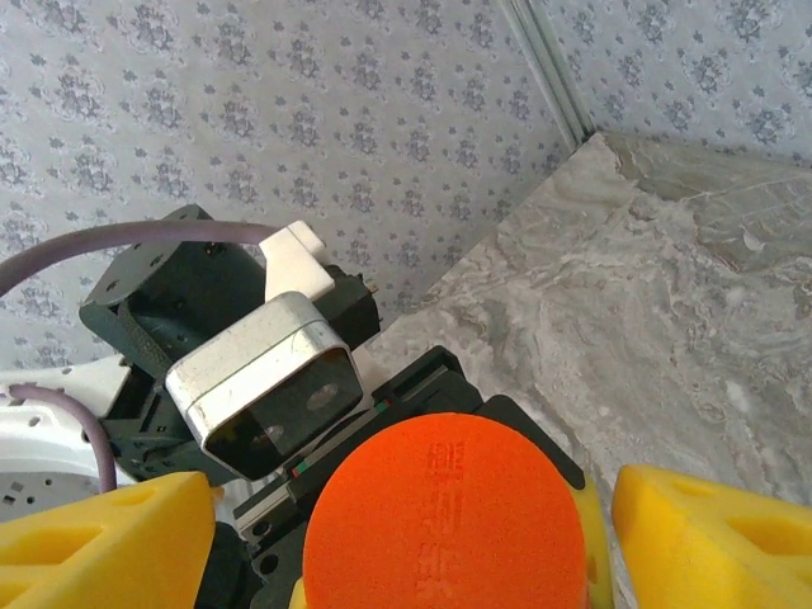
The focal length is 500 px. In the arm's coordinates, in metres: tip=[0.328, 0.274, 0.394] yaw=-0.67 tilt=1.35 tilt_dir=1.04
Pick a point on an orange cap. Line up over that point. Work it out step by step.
Orange cap: pixel (447, 513)
Spot straight below the gripper: (413, 492)
Error right in the picture: about 0.008 m
Error up in the picture: about -0.007 m
Picture right, in the arm's axes = (cos(yaw), sin(yaw)) = (cos(-0.67), sin(-0.67)) = (0.784, -0.621)
Picture up, in the arm's axes = (-sin(yaw), cos(yaw)) = (0.621, 0.784)
Move = error right * picture right + error up * picture up = 0.008 * (0.784, -0.621) + (-0.007) * (0.621, 0.784) = (0.002, -0.010) m
New position = tip + move = (0.328, 0.274) + (0.002, -0.010) = (0.330, 0.264) m
Length of the move = sqrt(0.002^2 + (-0.010)^2) = 0.010 m
Already lined up (within 0.02 m)? 0.010 < 0.02, so yes
